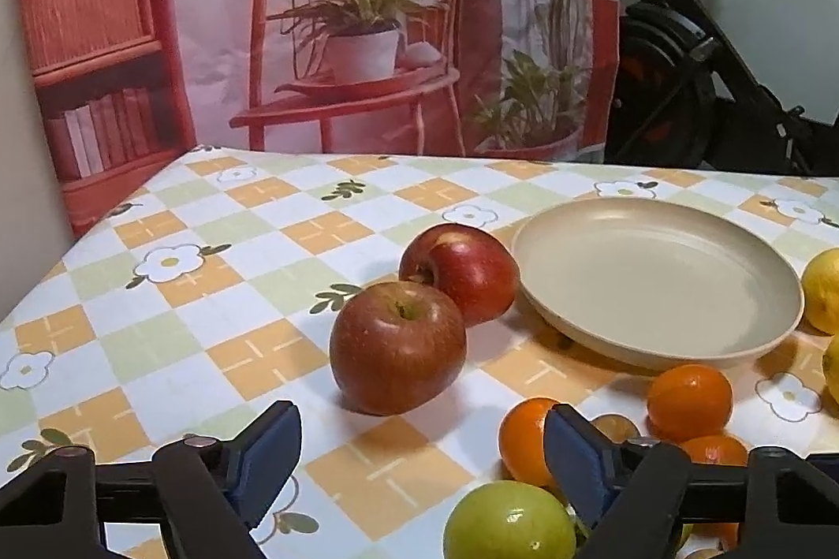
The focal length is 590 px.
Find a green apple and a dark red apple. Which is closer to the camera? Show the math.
Green apple: at (508, 527), depth ~ 18.2 cm
Dark red apple: at (398, 341), depth ~ 26.1 cm
Compare the depths: 18.2 < 26.1
Closer: green apple
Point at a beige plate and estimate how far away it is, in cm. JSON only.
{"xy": [657, 285], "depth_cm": 38.0}
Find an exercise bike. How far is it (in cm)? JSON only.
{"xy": [669, 117], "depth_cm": 138.2}
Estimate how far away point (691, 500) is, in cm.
8.8
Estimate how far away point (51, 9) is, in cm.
61.3
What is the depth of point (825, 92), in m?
1.23
